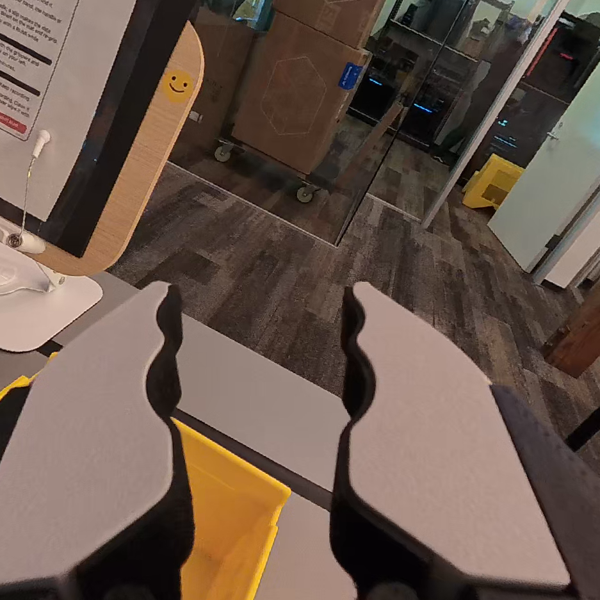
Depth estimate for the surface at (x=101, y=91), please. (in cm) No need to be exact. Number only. 41
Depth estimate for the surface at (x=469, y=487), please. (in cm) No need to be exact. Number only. 7
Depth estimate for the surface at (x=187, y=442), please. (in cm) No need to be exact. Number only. 38
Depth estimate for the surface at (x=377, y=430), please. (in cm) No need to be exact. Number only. 8
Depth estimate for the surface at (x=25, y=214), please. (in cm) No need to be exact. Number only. 42
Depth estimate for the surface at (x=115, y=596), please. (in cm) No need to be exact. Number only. 6
